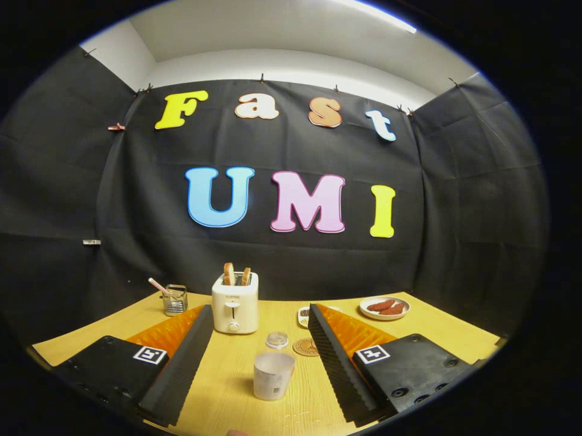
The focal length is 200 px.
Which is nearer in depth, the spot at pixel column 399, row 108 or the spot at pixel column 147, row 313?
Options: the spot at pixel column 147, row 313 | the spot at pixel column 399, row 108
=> the spot at pixel column 147, row 313
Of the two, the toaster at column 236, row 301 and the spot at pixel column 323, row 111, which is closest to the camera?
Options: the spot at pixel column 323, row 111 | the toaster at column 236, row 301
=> the toaster at column 236, row 301
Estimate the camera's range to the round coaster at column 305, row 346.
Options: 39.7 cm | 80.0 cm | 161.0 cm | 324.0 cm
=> 39.7 cm
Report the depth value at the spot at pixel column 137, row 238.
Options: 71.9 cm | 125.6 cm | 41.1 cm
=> 71.9 cm
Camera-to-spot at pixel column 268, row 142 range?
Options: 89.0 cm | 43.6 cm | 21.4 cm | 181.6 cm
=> 89.0 cm
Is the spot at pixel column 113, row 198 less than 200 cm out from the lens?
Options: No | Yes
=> Yes
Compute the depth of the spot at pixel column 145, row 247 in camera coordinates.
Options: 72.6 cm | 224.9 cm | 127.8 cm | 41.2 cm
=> 72.6 cm
